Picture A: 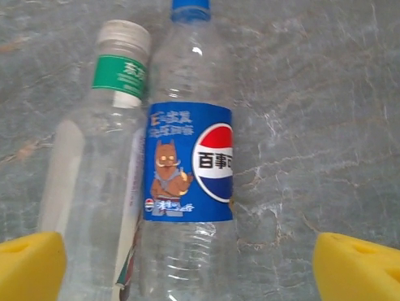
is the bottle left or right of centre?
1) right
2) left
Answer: 2) left
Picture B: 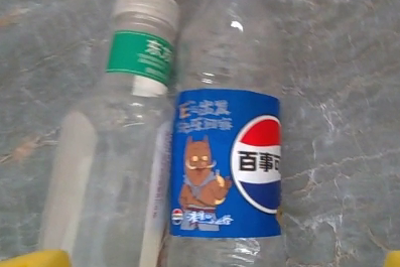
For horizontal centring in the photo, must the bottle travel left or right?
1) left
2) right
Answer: 2) right
